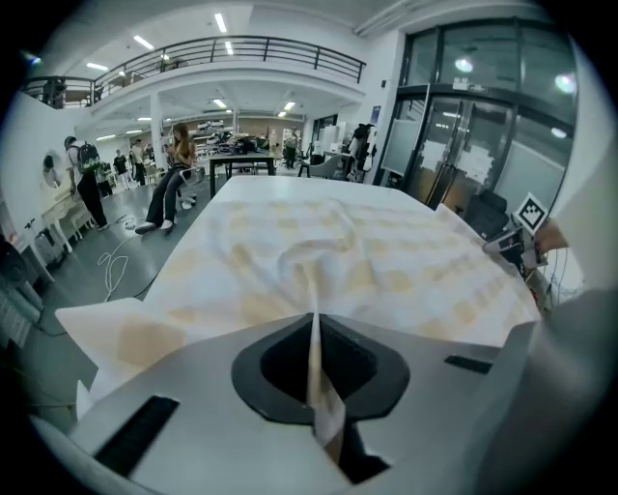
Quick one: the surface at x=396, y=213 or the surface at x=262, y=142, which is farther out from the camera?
The surface at x=262, y=142.
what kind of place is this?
it's a big indoor workspace with white walls, a balcony level and glass doors.
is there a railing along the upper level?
yes, a dark railing runs along the upper level.
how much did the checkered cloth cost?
can't tell from the photo
